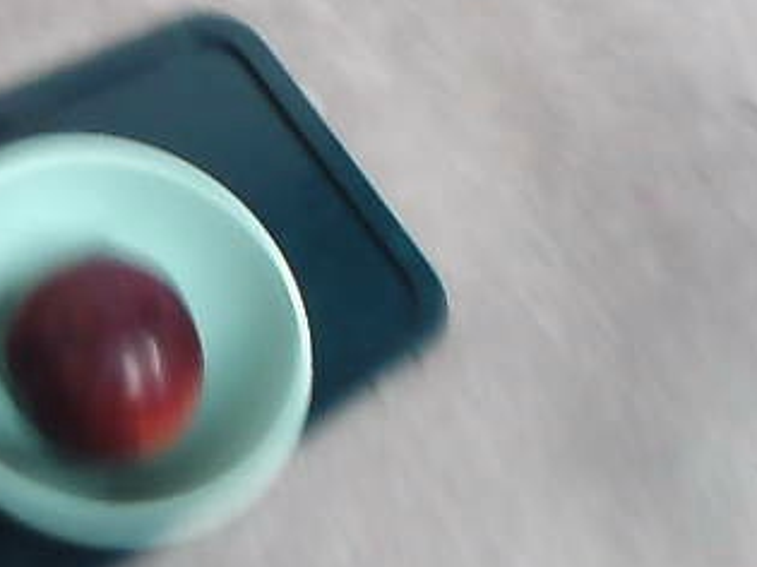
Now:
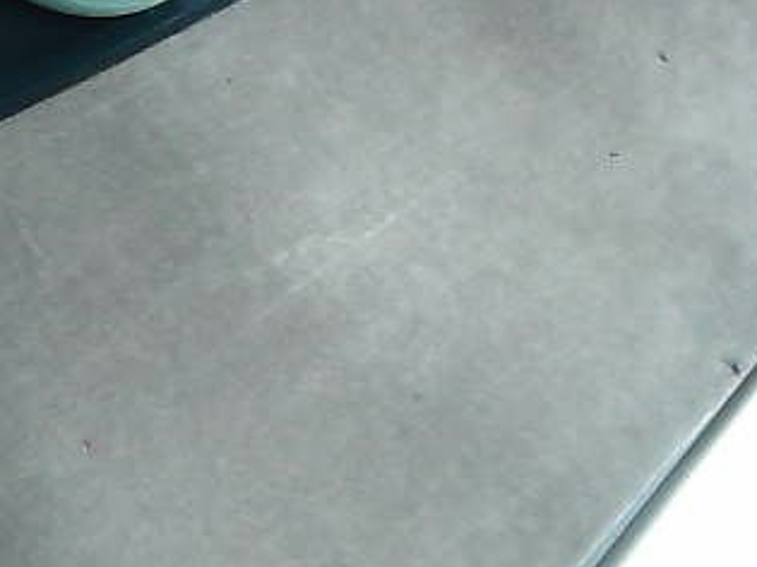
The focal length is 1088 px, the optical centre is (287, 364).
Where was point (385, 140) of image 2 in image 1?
out of view
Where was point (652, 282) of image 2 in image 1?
out of view
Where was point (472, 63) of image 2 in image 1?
[553, 513]
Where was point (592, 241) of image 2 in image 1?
out of view
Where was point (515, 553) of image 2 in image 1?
out of view
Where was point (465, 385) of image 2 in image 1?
out of view
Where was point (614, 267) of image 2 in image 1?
out of view
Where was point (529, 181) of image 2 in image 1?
out of view
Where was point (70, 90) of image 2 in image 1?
out of view
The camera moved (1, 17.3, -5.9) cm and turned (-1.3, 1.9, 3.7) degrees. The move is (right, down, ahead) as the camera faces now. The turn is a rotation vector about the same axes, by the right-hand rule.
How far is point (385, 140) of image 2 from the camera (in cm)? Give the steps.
Match in image 1: out of view, so can't triangulate
Estimated depth ≈ 44.6 cm
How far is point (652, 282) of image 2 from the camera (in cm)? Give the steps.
Match in image 1: out of view, so can't triangulate
Estimated depth ≈ 46.8 cm
